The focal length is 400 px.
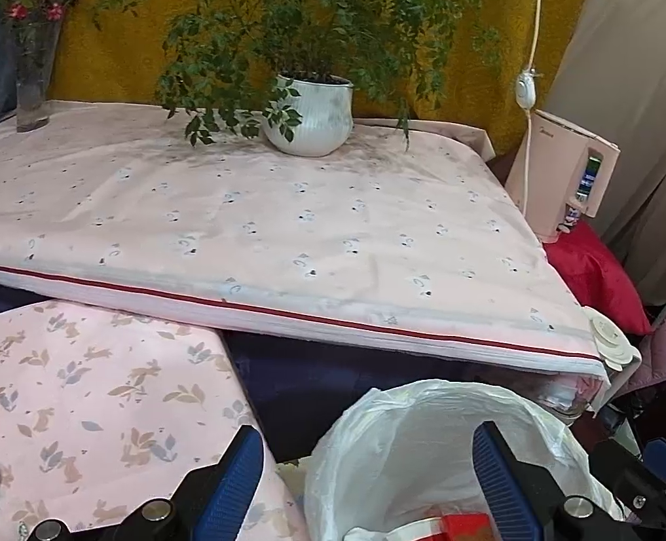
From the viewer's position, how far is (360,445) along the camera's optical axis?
281 millimetres

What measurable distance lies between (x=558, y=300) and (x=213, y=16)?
604 millimetres

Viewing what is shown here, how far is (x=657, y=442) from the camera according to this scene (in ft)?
0.48

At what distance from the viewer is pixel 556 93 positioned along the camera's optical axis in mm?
721

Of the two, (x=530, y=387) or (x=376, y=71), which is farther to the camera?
(x=376, y=71)

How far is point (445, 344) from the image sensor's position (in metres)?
0.37

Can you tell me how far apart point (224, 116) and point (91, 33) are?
621 mm

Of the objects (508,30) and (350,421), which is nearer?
(350,421)

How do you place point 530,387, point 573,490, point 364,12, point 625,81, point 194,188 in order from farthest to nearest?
point 625,81 → point 364,12 → point 194,188 → point 530,387 → point 573,490

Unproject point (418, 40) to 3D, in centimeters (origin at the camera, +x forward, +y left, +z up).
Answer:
(65.3, -14.8, 43.5)

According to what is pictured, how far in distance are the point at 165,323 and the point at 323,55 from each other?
55.8 cm

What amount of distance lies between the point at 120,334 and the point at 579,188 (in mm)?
780

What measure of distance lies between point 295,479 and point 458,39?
843 millimetres

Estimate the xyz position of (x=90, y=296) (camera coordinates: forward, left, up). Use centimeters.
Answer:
(35.4, 24.5, -1.8)

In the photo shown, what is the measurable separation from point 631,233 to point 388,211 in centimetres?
82.1

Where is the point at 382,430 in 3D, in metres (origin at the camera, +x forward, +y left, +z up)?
(0.311, -0.040, -0.131)

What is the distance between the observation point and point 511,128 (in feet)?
2.64

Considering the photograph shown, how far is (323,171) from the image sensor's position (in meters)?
0.64

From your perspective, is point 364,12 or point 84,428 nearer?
point 84,428

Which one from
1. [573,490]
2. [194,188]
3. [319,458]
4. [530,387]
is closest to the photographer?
[319,458]

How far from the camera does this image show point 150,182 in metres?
0.54

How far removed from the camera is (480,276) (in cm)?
46.0

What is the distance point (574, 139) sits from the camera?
61.1 centimetres
